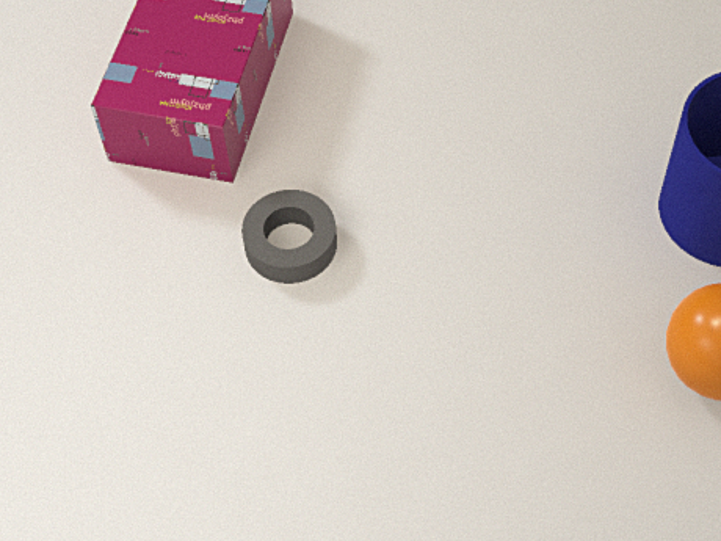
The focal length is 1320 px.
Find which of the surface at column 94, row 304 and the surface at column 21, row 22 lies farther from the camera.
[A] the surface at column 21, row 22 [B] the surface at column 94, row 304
A
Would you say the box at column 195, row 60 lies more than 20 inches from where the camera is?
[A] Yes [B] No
A
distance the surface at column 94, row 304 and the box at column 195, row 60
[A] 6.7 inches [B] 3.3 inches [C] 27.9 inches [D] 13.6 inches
A
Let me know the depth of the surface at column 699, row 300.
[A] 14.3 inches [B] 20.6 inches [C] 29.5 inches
C
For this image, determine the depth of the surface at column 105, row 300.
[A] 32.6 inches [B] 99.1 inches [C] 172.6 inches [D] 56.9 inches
A
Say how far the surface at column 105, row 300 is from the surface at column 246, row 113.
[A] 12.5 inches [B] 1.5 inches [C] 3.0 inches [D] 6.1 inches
D
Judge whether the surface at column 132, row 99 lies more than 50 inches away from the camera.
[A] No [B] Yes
A
